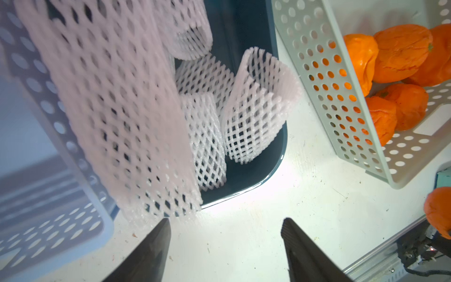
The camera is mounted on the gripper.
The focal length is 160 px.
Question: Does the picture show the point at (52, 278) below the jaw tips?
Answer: Yes.

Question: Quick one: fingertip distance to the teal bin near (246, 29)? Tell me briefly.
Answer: Straight-line range from the fingertips to the teal bin near (246, 29): 18.0 centimeters.

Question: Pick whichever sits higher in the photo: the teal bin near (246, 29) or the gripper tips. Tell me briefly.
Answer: The teal bin near (246, 29) is higher in the photo.

